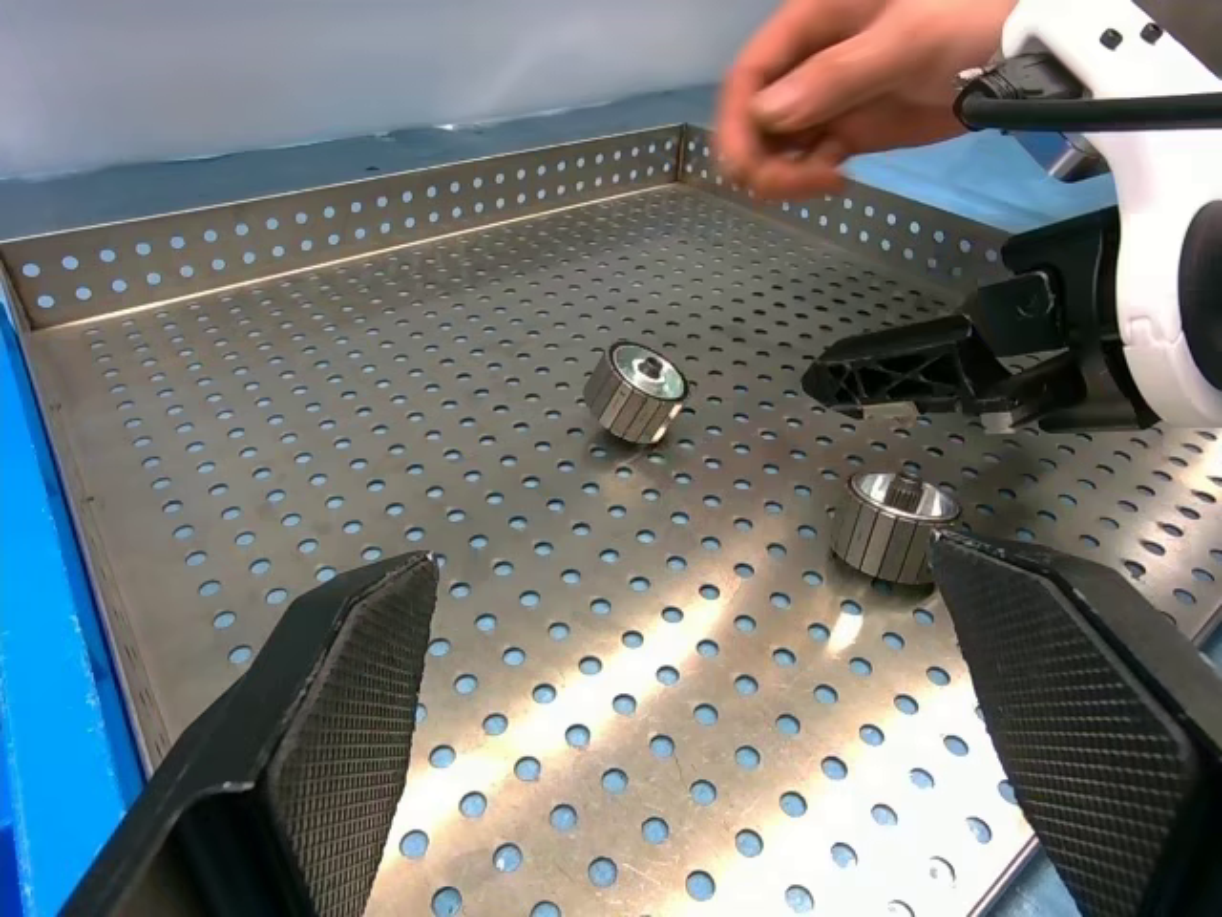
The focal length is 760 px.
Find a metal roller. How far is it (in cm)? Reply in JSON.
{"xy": [634, 392], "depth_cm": 29.3}
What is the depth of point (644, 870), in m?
0.179
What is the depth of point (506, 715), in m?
0.208
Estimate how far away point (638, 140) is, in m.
0.511
